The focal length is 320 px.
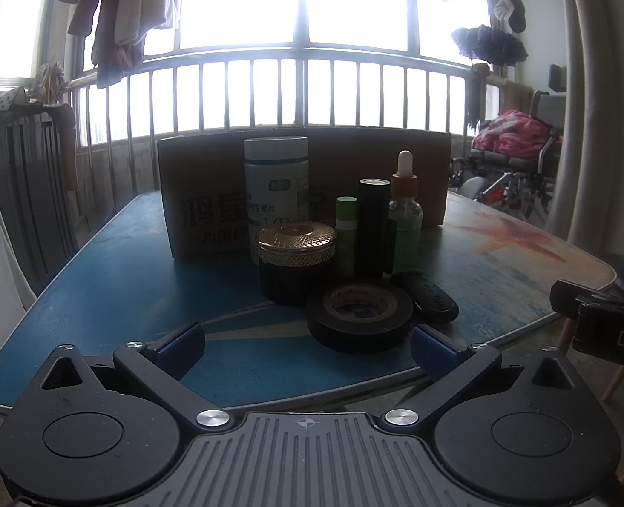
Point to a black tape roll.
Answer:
(359,316)

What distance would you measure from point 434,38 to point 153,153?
6.565 feet

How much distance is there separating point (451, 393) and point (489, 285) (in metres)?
0.19

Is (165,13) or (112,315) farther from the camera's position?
(165,13)

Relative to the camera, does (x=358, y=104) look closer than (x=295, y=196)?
No

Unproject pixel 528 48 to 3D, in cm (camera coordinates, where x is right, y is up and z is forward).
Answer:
(147.8, 138.4, 143.9)

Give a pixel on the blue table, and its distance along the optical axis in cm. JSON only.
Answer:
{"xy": [114, 294], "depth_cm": 22.7}

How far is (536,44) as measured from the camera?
134.9 centimetres

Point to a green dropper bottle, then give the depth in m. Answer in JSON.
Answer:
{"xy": [406, 217], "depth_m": 0.231}

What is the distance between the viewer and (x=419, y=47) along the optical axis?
1.74m

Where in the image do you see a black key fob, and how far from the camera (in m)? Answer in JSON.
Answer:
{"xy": [428, 296], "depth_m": 0.195}

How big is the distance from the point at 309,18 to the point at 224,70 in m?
0.67

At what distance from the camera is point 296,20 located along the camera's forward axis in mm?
1622

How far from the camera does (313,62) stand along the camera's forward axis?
64.22 inches

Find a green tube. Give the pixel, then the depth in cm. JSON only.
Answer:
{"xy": [346, 234], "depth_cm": 23.2}

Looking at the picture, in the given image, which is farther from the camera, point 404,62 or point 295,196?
point 404,62

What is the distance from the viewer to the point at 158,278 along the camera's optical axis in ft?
0.84

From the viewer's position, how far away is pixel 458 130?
72.66 inches

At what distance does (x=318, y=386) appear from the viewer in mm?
149

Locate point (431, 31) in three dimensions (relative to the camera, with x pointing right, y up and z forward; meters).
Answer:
(0.831, 1.538, 1.693)

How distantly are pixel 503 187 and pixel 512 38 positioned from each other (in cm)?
100.2

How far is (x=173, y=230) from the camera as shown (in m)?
0.28

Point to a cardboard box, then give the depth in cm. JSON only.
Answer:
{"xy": [205, 191], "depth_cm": 27.5}
